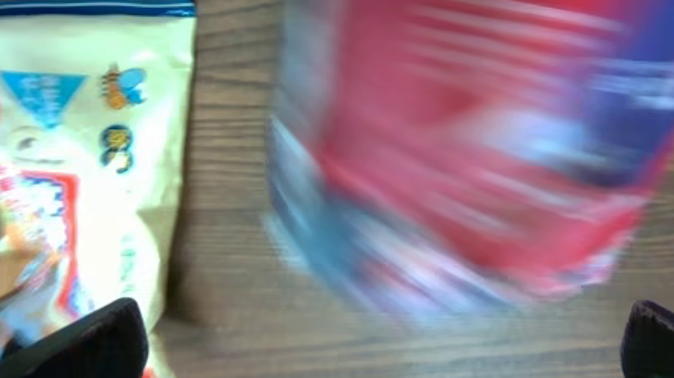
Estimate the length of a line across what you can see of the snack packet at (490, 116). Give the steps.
Physical span ≈ 17.0 cm
Edges: (283, 63), (667, 161)
Span in the image = √((667 − 283)² + (161 − 63)²) = 396 px
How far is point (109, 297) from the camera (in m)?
0.211
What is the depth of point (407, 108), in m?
0.196
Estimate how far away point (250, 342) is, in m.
0.297
